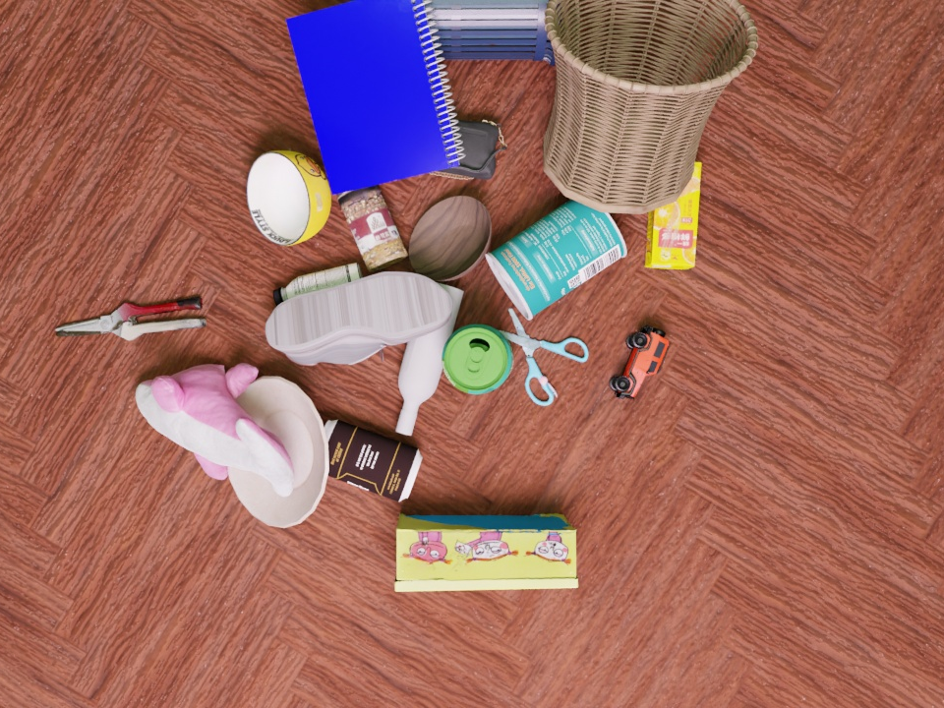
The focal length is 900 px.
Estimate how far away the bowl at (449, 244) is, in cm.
114.6
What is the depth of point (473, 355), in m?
1.061
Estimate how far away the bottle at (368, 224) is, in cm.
115.2
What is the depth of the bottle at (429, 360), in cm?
115.3
